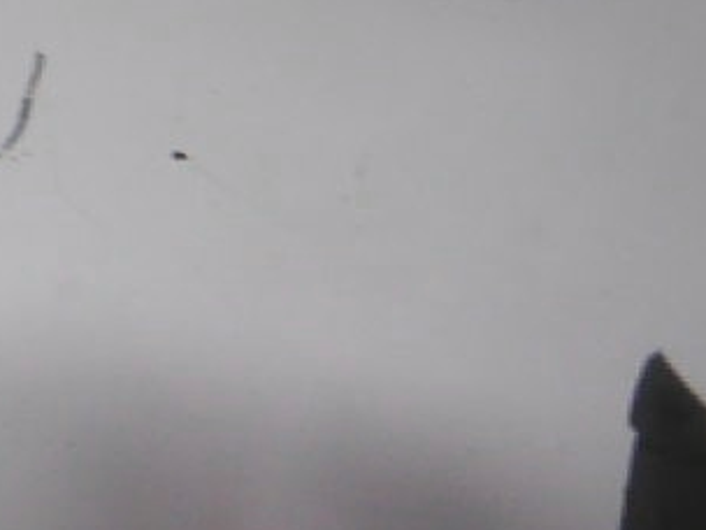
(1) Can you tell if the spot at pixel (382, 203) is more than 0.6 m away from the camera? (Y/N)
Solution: N
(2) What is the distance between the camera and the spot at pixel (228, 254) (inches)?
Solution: 10 in
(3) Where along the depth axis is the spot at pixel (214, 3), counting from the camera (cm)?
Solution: 26 cm
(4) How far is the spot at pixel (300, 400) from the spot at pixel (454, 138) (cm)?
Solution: 7 cm
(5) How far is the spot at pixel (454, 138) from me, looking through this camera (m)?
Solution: 0.27 m
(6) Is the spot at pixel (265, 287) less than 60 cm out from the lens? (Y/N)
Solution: Y
